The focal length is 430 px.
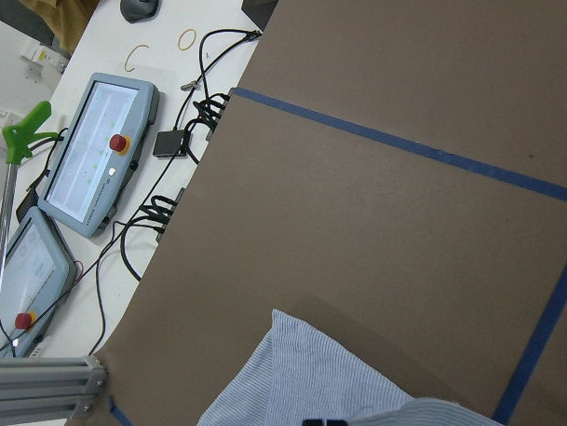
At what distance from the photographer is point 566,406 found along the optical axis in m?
0.281

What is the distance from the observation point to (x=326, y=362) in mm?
370

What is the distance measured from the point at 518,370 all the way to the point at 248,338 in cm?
23.9

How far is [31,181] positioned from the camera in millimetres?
975

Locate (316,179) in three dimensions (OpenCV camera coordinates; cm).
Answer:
(3.3, -3.4, 43.8)

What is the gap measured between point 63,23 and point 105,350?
41.82 inches

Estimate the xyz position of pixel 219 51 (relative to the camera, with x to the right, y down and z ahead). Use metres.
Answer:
(-0.110, -0.275, 0.736)

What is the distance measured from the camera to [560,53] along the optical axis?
1.119ft

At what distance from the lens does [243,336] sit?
0.434 meters

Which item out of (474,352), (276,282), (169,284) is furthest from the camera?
(169,284)

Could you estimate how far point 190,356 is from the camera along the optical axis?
1.522ft

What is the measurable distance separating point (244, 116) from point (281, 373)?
0.293 m

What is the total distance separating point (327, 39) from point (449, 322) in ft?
1.065

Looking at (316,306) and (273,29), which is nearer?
(316,306)

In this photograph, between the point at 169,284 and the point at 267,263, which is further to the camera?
the point at 169,284

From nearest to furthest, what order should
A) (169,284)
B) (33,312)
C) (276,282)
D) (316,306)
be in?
1. (316,306)
2. (276,282)
3. (169,284)
4. (33,312)

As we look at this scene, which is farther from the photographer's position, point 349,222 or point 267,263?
point 267,263

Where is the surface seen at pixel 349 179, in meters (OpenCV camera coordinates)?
(0.064, -0.033, 0.417)

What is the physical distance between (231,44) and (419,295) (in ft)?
1.794

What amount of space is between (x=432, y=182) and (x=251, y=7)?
42.6 centimetres

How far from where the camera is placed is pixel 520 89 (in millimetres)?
351

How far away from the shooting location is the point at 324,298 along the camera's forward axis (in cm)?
39.7

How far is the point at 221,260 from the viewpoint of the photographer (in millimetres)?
477
